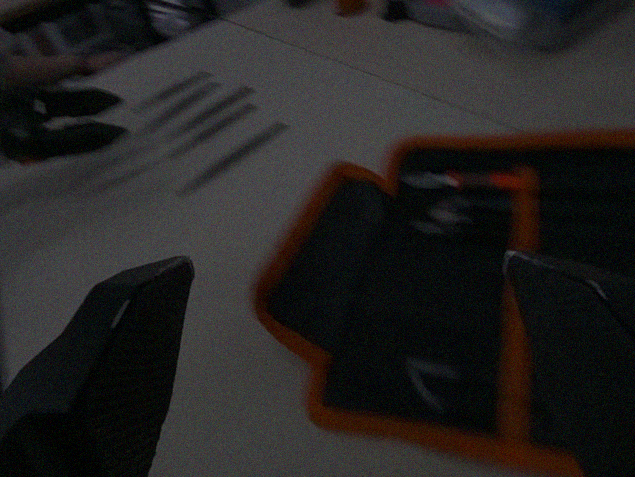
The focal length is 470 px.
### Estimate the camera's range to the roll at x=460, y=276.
Roughly 260 millimeters.

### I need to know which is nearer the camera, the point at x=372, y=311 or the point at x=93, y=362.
It's the point at x=93, y=362.

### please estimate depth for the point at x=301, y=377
That's 237 millimeters.

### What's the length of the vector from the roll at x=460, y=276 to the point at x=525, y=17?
Straight line: 295 millimeters.

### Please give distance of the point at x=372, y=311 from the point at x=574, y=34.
My estimate is 367 millimeters.

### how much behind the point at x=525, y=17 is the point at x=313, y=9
My estimate is 269 millimeters.

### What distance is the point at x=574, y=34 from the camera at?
Estimated at 445 millimeters.

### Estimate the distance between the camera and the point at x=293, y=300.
259 millimeters from the camera.

